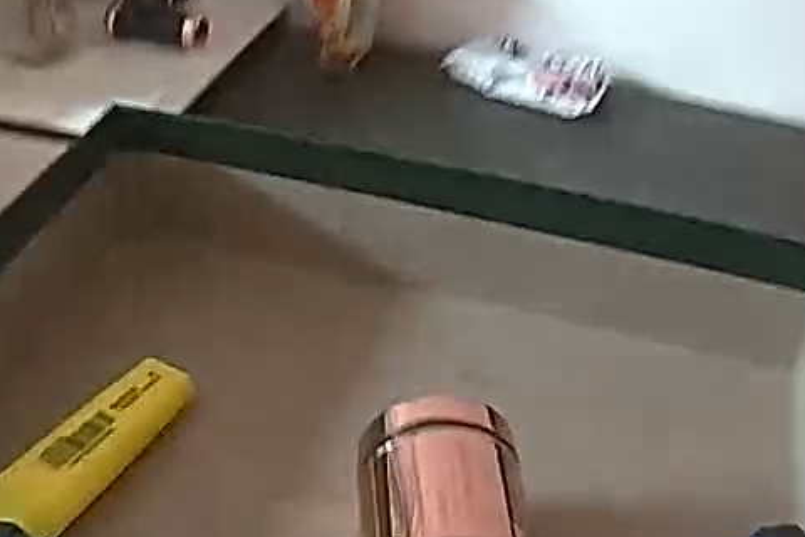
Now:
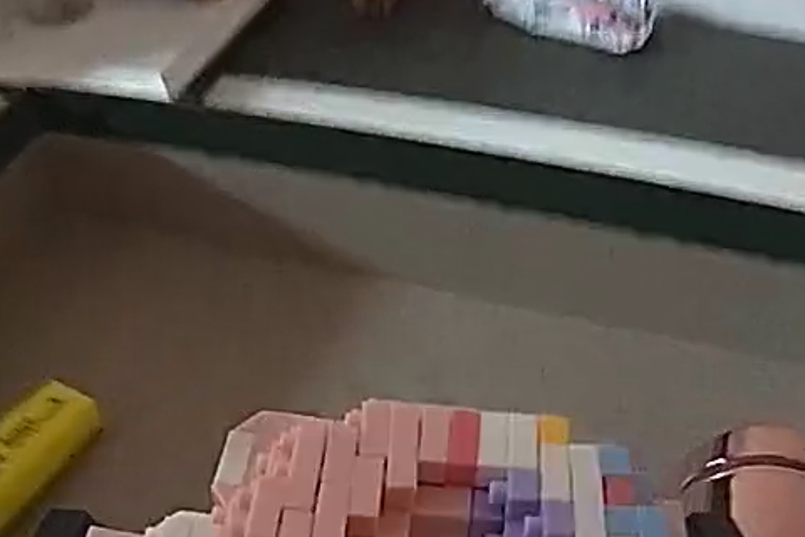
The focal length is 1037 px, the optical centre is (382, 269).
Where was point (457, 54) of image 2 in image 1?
[417, 114]
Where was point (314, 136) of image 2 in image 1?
[358, 162]
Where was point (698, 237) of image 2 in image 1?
[687, 258]
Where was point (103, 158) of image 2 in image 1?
[169, 173]
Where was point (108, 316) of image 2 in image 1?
[182, 310]
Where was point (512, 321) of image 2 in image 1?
[529, 326]
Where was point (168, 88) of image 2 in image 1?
hidden
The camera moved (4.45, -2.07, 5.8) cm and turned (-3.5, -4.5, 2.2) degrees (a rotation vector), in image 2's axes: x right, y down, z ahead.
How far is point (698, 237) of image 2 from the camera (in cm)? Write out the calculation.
Same point in image 1: (687, 258)
Lens distortion: too large to triangulate
Depth ≈ 28.8 cm
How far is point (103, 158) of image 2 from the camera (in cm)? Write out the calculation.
Same point in image 1: (169, 173)
Lens distortion: too large to triangulate
Depth ≈ 34.2 cm
